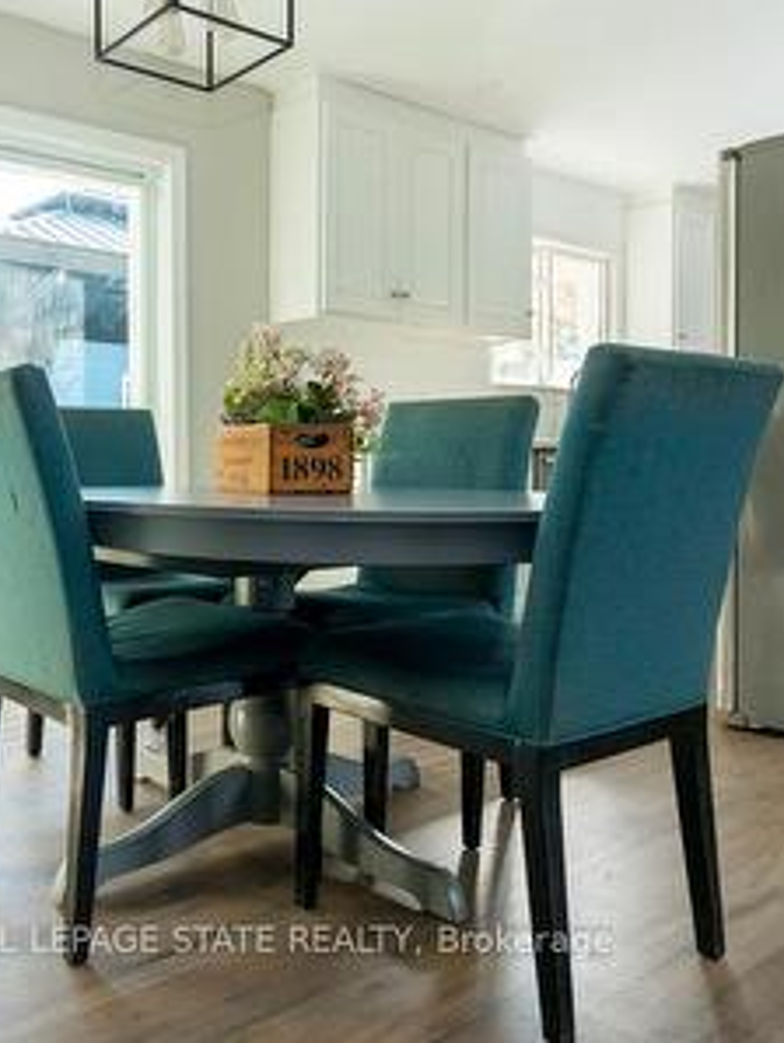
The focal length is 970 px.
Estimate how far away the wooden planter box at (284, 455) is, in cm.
192.1
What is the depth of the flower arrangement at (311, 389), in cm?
195.6
